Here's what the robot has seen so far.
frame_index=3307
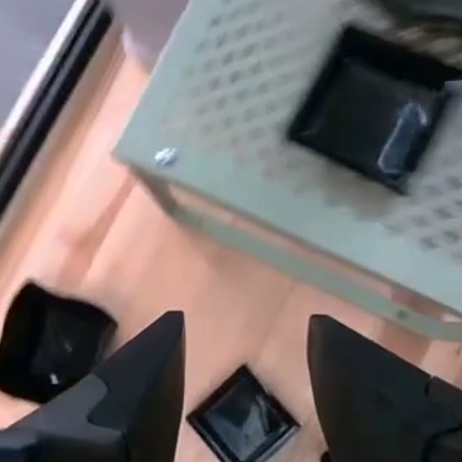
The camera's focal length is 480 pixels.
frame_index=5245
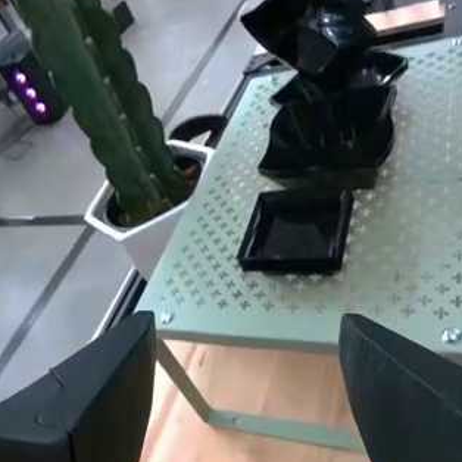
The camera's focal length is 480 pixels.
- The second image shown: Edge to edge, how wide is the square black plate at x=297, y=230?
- Roughly 64 millimeters.
